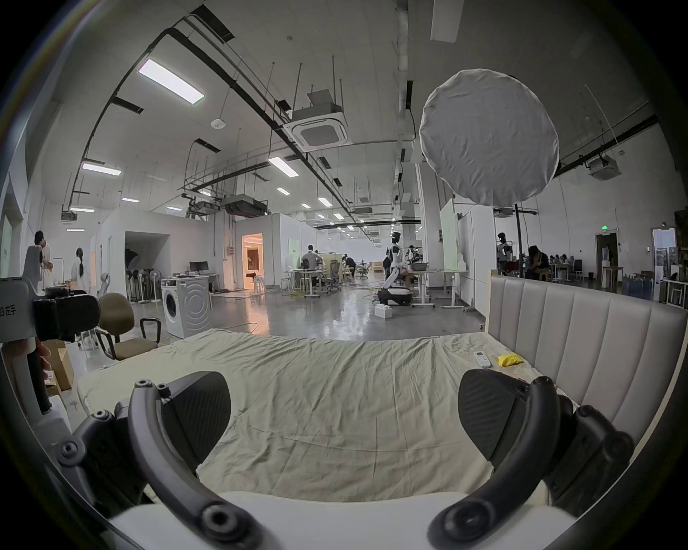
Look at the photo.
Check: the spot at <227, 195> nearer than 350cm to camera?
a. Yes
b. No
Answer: b.
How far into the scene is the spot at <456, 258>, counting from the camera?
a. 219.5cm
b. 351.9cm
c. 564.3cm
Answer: b.
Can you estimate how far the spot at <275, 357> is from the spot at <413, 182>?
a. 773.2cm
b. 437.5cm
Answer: a.
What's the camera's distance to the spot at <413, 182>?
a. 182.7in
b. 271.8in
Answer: b.
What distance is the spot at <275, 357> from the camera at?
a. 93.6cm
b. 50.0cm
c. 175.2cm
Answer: a.
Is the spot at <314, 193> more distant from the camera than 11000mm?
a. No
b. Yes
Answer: a.
